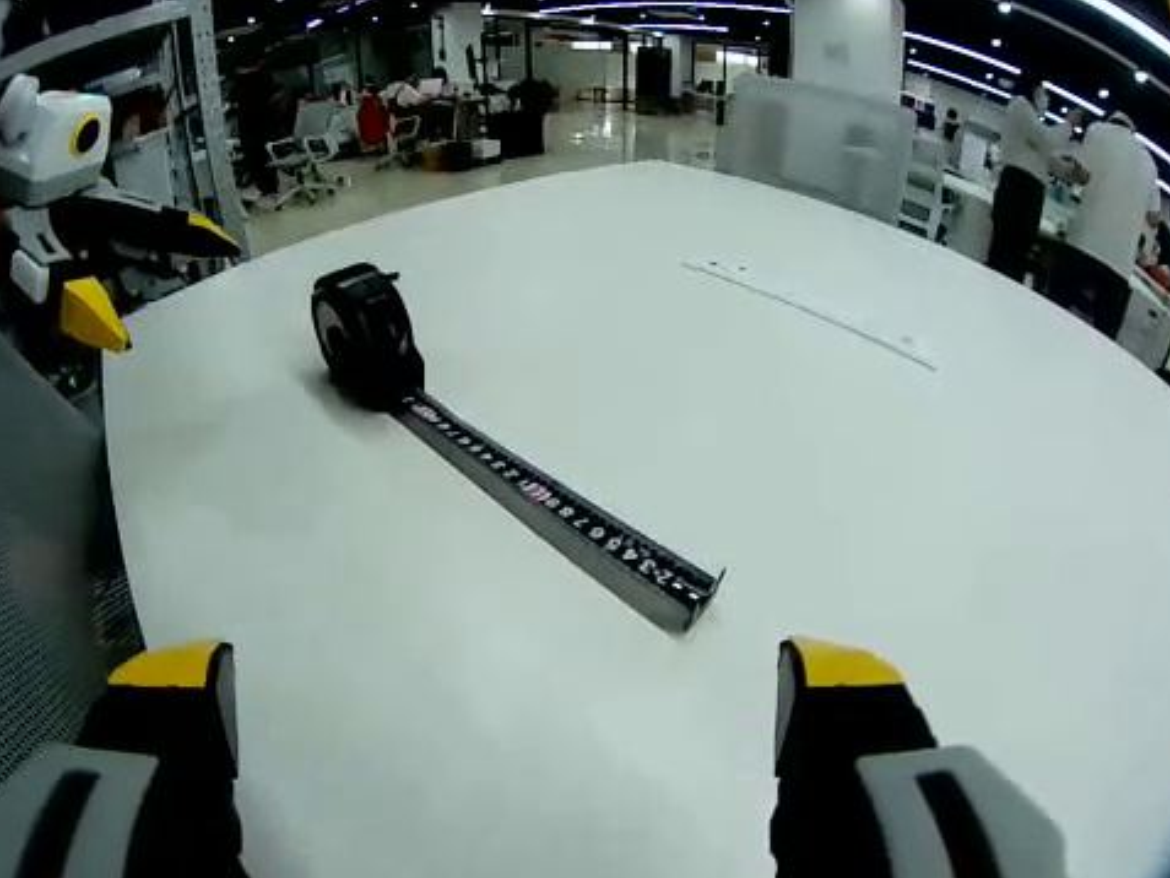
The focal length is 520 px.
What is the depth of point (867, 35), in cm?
349.6
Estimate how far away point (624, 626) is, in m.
0.209
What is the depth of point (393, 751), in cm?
16.5
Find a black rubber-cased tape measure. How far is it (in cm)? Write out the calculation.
Pixel: (371, 356)
Opposite edges: (344, 267), (389, 410)
Size in the image = √((389 − 344)² + (410 − 267)²) = 150 px
Real size ≈ 9.9 cm
Distance = focal length × real size / size in the image = 520 × 9.9 / 150 = 34.3 cm
